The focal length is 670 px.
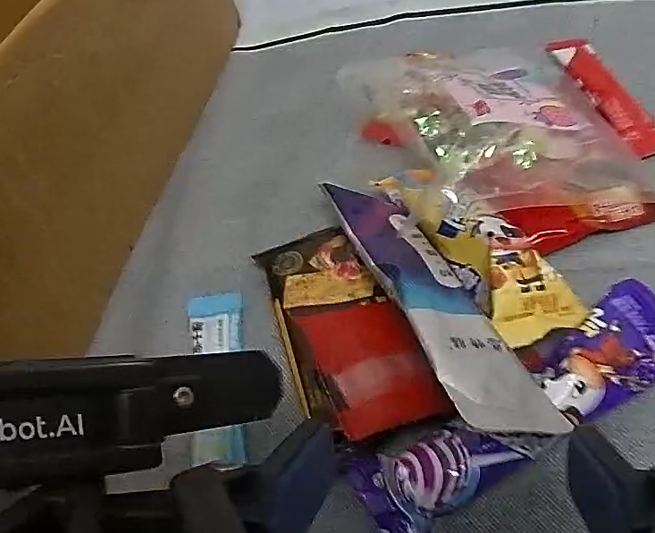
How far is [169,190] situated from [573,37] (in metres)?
0.240

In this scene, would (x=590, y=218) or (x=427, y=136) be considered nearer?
(x=590, y=218)

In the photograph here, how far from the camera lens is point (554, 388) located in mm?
189

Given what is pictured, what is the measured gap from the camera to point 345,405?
19.9 centimetres

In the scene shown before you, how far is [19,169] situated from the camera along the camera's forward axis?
265 millimetres

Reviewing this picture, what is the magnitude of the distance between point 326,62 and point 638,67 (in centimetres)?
18.5

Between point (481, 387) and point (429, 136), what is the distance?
0.457ft

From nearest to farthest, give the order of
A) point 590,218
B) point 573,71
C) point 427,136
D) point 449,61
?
point 590,218, point 427,136, point 573,71, point 449,61

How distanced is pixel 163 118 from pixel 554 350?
25.8 cm

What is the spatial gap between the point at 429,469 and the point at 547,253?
10.3 cm

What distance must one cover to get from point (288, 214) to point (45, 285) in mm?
119

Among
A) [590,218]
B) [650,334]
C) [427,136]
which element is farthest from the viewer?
[427,136]

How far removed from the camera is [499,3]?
0.381 m

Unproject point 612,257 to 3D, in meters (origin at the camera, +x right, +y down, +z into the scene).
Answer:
(0.110, -0.004, 0.243)

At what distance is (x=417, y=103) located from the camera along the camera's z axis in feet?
0.992

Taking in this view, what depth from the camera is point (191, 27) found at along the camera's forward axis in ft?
1.287

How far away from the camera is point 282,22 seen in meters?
0.441

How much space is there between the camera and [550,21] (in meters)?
0.354

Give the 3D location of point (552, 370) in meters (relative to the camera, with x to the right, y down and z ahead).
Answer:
(0.068, 0.032, 0.194)

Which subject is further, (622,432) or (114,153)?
(114,153)

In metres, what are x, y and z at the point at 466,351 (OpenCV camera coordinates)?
(0.039, 0.024, 0.187)

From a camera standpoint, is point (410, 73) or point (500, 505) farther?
point (410, 73)

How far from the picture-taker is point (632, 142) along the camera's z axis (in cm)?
27.4
